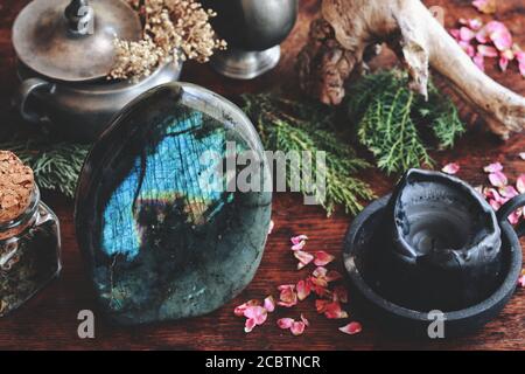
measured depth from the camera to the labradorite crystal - 765 millimetres
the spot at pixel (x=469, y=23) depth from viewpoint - 984 millimetres
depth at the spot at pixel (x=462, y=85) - 899 millimetres
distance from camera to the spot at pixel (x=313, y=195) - 876 millimetres
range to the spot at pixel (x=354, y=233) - 821 millimetres
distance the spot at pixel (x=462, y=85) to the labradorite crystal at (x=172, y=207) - 228 millimetres
